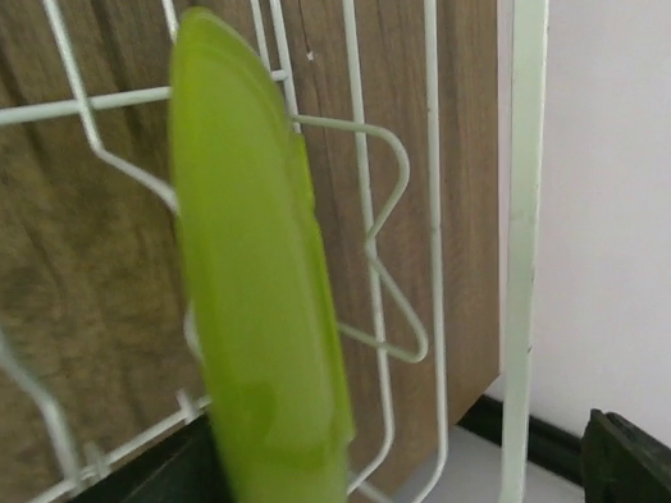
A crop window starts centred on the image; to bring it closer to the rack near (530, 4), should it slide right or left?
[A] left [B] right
[B]

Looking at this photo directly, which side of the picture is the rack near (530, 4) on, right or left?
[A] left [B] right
[B]

